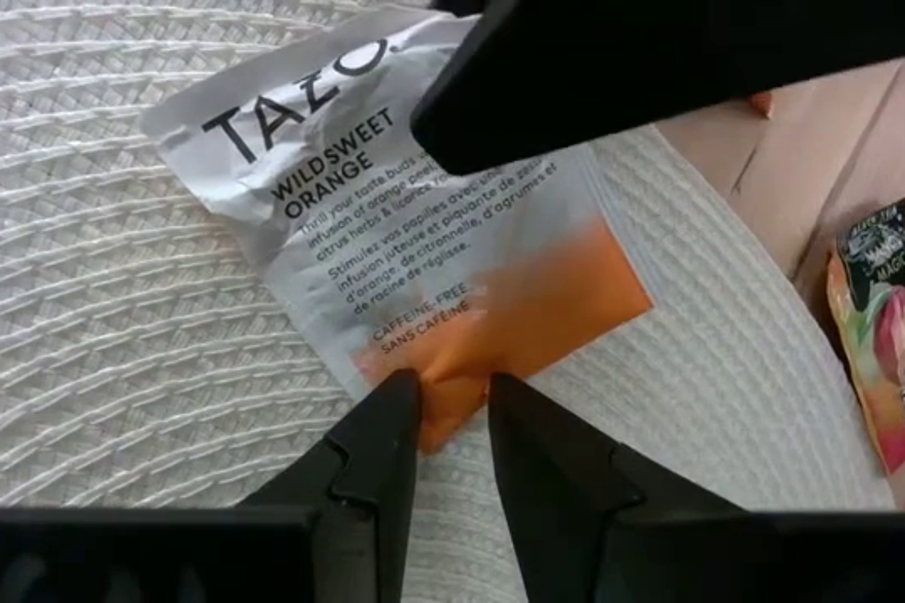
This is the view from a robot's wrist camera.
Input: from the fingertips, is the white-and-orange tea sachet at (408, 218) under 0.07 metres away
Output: Yes
